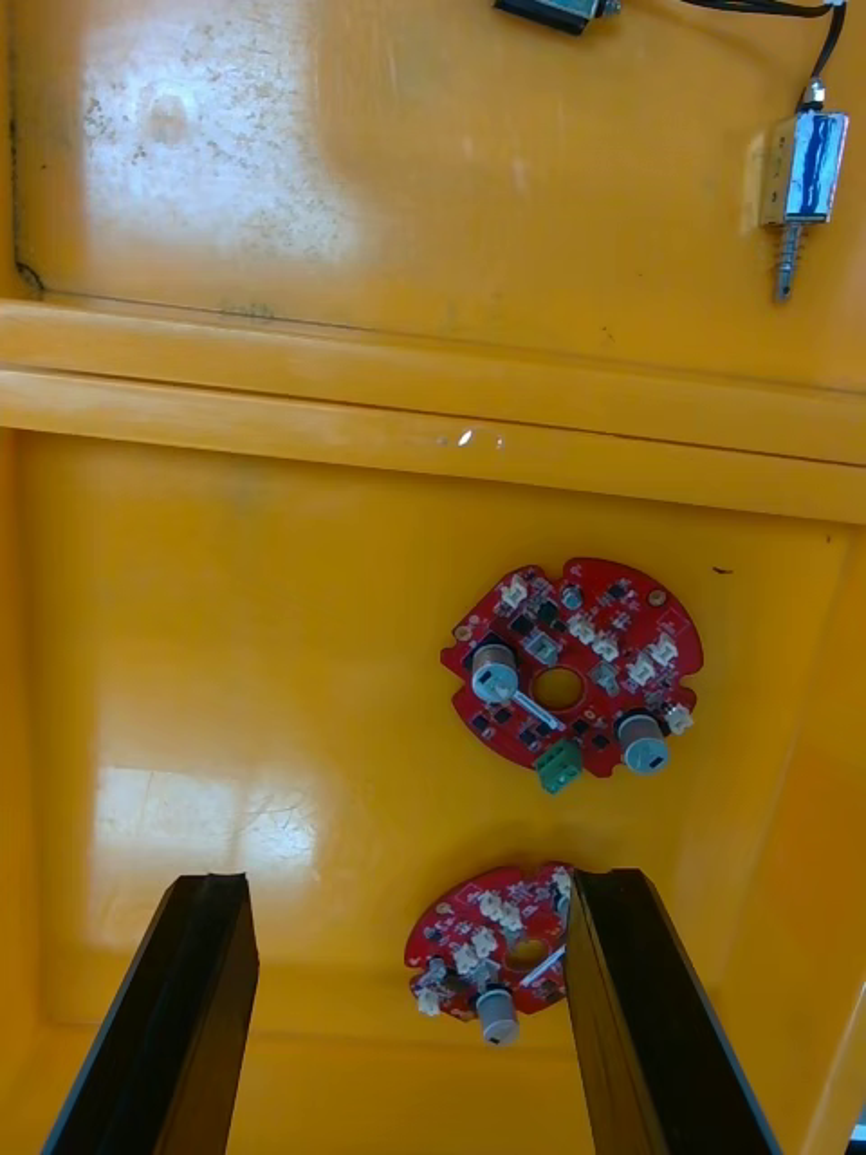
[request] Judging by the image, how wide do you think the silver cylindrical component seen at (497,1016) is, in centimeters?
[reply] 1.5
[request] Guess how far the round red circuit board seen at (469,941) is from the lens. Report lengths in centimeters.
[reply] 28.9
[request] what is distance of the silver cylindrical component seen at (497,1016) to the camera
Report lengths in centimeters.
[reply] 29.6
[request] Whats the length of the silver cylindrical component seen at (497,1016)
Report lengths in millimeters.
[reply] 23
